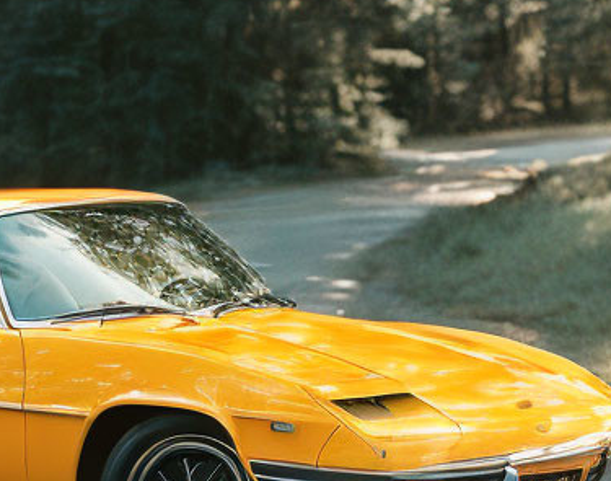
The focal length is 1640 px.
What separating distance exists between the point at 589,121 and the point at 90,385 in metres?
67.4

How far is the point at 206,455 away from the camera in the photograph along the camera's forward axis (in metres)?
6.17

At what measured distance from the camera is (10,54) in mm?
44076

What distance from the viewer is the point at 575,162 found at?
39025 mm

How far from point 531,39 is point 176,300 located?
6914 centimetres

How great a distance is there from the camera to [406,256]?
20.9m

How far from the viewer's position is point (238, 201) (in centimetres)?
3501

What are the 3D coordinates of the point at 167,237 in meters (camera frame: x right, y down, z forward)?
(-0.63, -0.01, 7.46)

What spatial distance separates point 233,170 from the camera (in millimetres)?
42056

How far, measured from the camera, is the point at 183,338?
6.39m

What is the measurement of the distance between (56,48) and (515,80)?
35555 mm

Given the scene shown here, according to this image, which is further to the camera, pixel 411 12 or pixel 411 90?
pixel 411 90

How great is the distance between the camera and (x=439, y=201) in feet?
107

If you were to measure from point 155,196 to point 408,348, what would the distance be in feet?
5.72

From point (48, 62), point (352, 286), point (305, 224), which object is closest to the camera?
point (352, 286)

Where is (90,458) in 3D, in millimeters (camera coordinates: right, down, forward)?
(-836, 848, 6401)

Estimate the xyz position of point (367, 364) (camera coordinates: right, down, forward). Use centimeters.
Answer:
(23, 47, 634)

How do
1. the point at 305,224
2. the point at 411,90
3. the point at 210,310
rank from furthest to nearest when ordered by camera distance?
the point at 411,90
the point at 305,224
the point at 210,310

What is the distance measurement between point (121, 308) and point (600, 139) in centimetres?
4777

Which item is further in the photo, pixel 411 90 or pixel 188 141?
pixel 411 90

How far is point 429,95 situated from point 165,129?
2708 cm

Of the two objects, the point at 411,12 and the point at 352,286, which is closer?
the point at 352,286

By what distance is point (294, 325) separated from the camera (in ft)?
22.6
